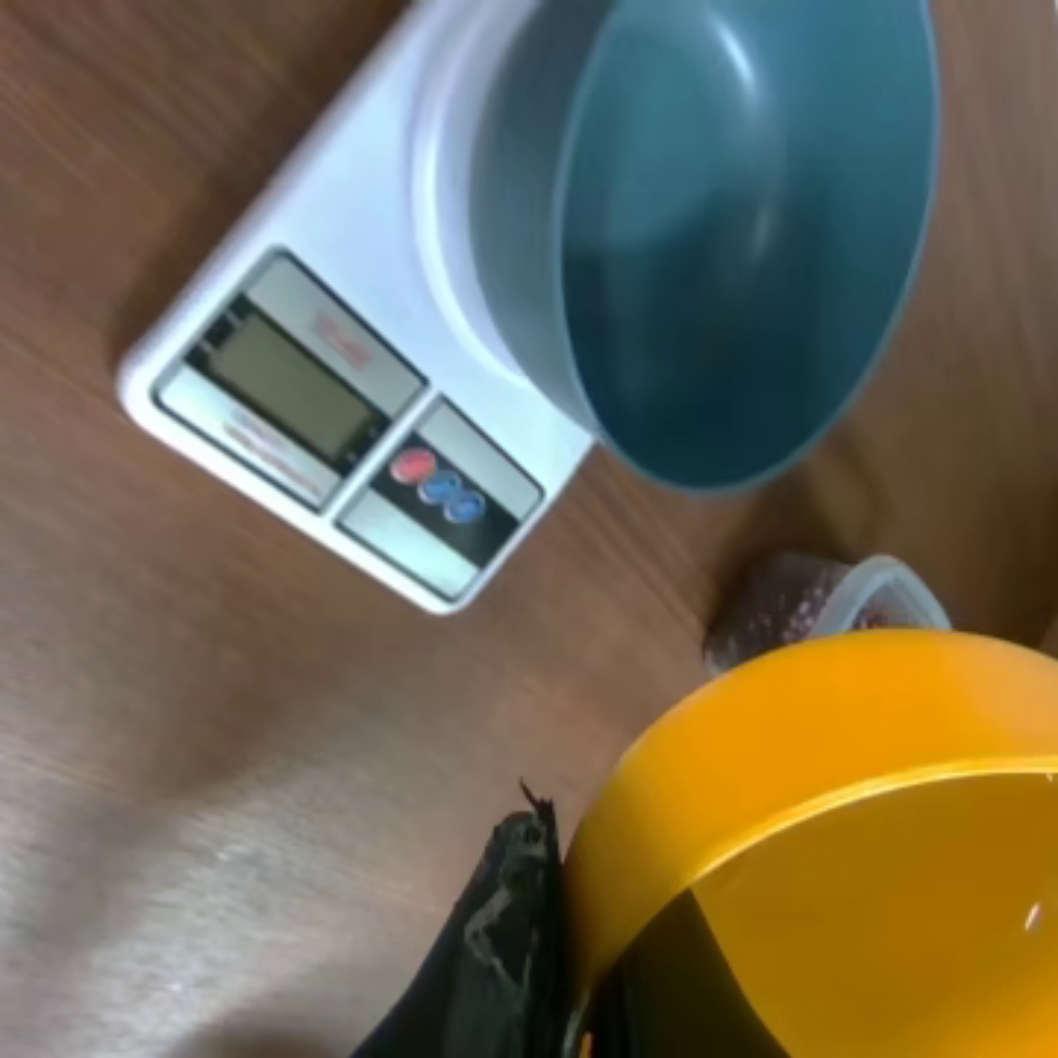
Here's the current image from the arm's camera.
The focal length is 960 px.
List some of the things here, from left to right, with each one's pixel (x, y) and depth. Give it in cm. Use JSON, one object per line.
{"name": "white digital kitchen scale", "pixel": [339, 360], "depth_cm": 28.7}
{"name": "blue-gray bowl", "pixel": [697, 227], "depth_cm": 34.6}
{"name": "clear plastic cup", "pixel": [789, 598], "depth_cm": 49.2}

